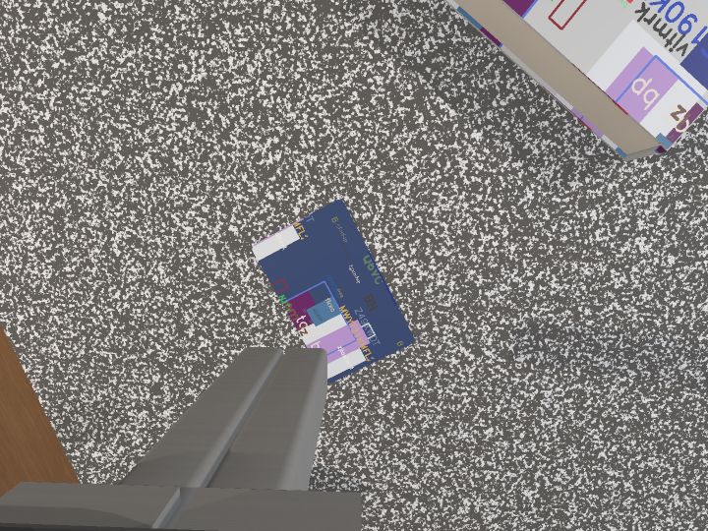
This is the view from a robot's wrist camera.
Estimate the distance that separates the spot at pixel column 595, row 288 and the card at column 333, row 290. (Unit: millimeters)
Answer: About 136 mm
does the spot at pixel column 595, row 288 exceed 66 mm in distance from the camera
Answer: Yep
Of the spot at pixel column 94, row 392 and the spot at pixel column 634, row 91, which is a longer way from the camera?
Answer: The spot at pixel column 94, row 392
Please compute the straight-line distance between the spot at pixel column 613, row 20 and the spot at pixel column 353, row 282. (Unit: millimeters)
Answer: About 155 mm
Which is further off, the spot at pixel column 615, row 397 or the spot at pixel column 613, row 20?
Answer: The spot at pixel column 615, row 397
